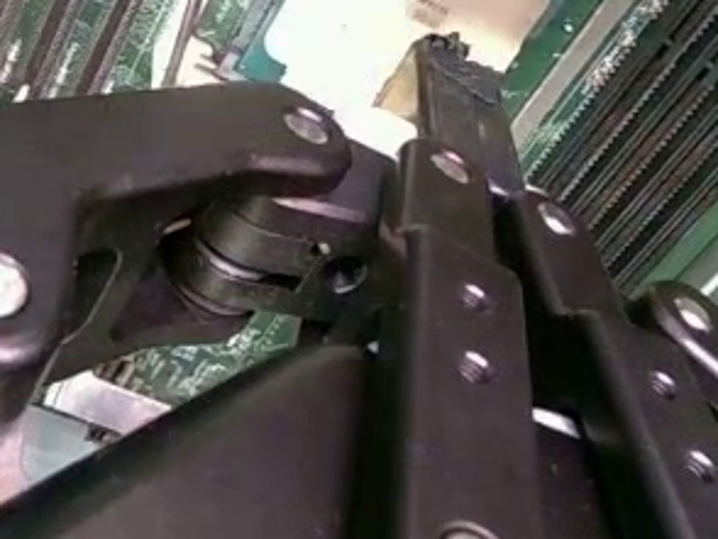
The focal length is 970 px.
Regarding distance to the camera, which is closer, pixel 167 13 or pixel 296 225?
pixel 296 225

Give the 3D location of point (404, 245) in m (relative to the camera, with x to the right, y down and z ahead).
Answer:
(0.005, -0.003, 0.100)

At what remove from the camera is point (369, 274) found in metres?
0.110

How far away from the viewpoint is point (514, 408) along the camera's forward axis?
0.082m

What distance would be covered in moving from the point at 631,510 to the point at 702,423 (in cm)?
1.4

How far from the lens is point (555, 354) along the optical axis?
10.6cm

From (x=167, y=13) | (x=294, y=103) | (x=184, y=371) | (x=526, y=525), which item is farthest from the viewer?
(x=184, y=371)

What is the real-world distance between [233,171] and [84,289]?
0.019 metres

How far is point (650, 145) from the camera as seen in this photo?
0.647 ft

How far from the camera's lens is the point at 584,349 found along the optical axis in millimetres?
101

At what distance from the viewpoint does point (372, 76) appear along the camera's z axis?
18.2 centimetres

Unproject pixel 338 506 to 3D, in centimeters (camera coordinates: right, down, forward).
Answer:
(-0.2, 1.7, 7.4)

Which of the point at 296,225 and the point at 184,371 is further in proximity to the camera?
the point at 184,371

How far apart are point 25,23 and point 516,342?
0.425ft

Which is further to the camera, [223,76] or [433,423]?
[223,76]

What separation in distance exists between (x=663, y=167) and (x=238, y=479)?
154 mm

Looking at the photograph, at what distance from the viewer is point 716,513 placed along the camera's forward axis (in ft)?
0.270

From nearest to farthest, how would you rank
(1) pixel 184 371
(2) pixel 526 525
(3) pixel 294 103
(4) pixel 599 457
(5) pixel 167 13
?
1. (2) pixel 526 525
2. (4) pixel 599 457
3. (3) pixel 294 103
4. (5) pixel 167 13
5. (1) pixel 184 371

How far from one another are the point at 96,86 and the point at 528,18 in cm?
8.5

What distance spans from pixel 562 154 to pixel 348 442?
0.133 metres

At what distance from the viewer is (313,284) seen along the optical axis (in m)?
0.115

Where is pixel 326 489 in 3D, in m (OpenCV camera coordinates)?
(-0.002, 0.016, 0.074)

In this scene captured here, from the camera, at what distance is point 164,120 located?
0.100 meters
